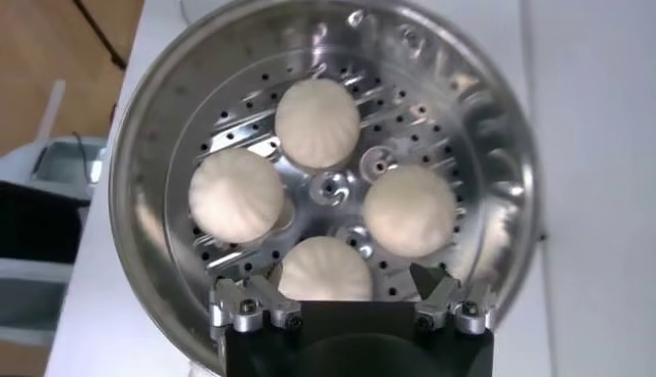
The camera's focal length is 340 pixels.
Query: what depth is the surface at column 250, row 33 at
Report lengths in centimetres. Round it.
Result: 28 cm.
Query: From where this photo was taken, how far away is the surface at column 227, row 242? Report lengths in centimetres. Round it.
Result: 27 cm.
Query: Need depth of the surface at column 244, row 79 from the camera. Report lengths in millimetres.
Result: 322 mm.
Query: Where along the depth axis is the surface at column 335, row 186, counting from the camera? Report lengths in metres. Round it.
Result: 0.30 m.
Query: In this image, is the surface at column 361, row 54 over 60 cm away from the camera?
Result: No.
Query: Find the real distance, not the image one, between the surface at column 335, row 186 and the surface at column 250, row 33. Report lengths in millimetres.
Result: 151 mm.
